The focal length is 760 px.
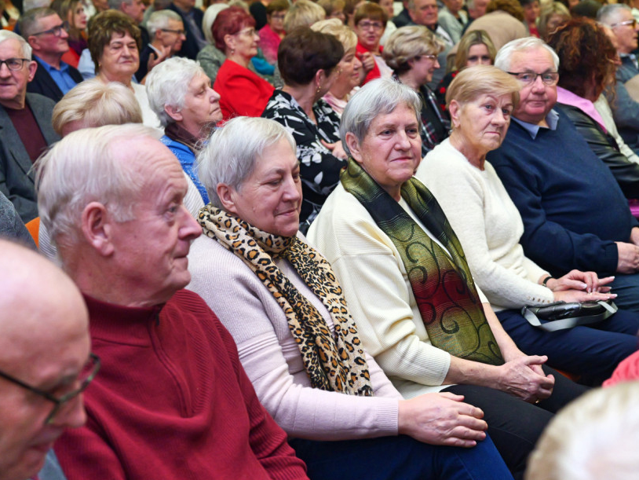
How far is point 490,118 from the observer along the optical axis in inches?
103

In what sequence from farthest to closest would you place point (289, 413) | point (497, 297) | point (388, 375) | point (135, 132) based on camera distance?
point (497, 297)
point (388, 375)
point (289, 413)
point (135, 132)

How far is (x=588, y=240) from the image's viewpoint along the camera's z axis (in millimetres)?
2831

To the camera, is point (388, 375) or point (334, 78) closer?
point (388, 375)

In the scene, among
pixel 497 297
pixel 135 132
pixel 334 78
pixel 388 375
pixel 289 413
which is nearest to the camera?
pixel 135 132

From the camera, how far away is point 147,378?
4.11 ft

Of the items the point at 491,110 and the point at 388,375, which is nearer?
the point at 388,375

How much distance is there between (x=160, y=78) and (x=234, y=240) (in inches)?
64.6

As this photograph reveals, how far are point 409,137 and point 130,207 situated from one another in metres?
1.22

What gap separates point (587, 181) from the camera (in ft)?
9.57

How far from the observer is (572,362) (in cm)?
243

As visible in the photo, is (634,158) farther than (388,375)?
Yes

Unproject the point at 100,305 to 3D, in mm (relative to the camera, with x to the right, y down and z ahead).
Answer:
(-360, 108, 1241)

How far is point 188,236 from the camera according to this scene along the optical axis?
1369mm

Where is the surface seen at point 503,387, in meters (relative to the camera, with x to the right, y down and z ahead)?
(0.50, 0.40, 2.05)

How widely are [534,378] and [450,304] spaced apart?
0.99ft

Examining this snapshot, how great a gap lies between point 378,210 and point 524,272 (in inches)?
31.7

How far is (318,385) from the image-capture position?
1687 millimetres

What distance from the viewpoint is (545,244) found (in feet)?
9.11

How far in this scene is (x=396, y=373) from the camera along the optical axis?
6.54 ft

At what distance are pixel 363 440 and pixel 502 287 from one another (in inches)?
39.4

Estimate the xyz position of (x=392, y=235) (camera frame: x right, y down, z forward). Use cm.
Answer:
(20, -1, 210)

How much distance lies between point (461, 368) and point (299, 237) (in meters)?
0.55
